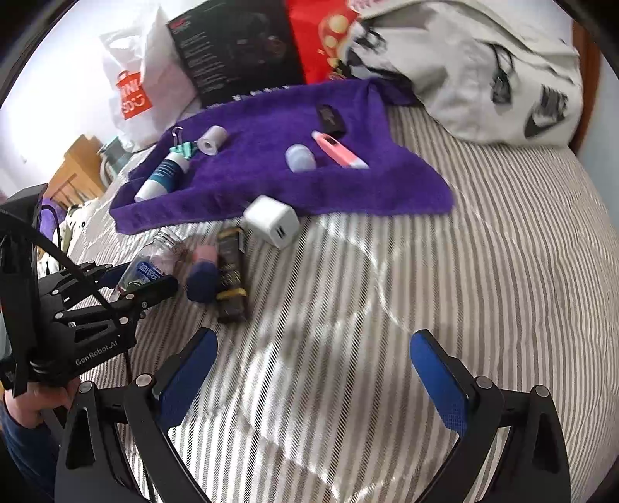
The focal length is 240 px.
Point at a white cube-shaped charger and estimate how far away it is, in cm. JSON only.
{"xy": [269, 219], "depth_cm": 15.8}
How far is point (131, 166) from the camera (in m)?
0.368
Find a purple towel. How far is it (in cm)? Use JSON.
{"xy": [220, 185], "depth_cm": 17.2}
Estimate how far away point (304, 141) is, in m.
0.234
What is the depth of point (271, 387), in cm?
12.6
